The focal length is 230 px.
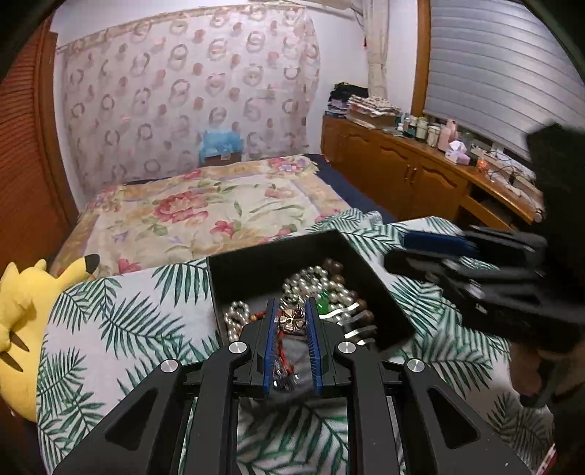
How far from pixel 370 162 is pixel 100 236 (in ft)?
5.693

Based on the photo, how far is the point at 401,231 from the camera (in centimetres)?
32.1

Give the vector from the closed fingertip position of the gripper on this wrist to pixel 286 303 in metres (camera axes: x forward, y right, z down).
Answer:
(0.077, -0.005, 0.016)

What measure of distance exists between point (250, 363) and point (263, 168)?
1.267m

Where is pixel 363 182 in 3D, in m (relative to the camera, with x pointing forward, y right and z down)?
(1.678, 0.570, -0.530)

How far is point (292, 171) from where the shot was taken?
4.032 ft

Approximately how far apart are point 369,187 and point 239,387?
1767 mm

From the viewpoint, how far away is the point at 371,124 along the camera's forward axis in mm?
1431

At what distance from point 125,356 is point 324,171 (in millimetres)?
1271

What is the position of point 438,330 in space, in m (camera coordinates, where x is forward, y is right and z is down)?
(0.193, 0.157, 0.087)

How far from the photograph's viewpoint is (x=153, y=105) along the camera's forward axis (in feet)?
4.147

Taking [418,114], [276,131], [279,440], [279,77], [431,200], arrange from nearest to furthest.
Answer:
1. [279,440]
2. [431,200]
3. [418,114]
4. [279,77]
5. [276,131]

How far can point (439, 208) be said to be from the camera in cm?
108.9

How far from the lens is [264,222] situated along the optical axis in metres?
0.824

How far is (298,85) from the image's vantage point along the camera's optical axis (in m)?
1.602

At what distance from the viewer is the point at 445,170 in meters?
0.988

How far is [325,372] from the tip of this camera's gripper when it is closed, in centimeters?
6.1

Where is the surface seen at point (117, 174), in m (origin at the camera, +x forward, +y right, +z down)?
(1.445, -1.518, -0.646)

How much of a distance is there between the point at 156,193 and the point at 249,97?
47.02 inches

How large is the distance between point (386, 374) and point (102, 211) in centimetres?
123.6

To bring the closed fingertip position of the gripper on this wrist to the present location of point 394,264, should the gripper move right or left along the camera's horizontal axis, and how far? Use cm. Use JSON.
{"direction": "right", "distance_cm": 6.7}

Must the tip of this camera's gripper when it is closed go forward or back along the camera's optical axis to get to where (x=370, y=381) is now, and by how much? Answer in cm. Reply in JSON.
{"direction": "back", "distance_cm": 7.0}

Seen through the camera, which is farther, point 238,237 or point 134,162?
point 134,162

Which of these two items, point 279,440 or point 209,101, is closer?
point 279,440

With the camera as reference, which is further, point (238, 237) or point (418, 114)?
point (418, 114)

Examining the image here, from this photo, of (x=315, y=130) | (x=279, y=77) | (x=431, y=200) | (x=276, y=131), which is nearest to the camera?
(x=431, y=200)

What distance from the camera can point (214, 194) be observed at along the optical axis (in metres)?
0.990
